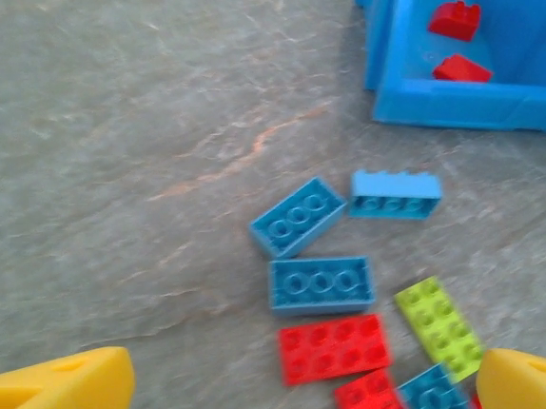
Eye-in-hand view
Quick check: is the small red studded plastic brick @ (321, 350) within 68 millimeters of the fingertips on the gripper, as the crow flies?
no
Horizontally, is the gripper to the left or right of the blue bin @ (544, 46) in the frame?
left
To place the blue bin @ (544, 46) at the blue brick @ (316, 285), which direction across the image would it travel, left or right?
left
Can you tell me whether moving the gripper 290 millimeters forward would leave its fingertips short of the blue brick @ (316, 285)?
no
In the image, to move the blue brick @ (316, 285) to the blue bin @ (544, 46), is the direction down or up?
up
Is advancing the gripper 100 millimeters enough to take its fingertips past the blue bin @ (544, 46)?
no
